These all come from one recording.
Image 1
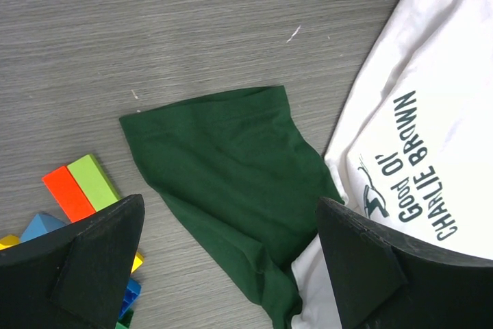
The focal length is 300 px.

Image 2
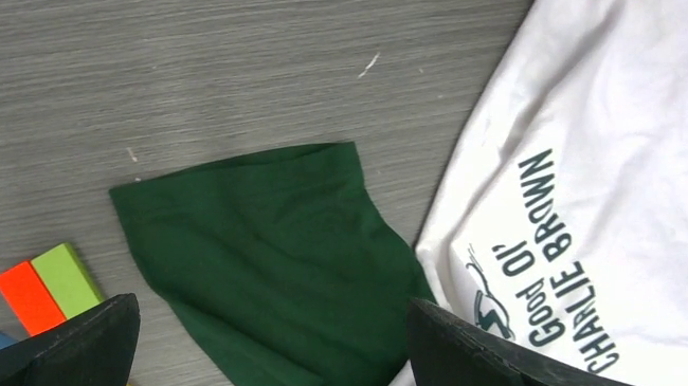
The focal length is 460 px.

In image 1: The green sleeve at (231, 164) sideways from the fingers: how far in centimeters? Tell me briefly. About 0.1 centimeters right, I think.
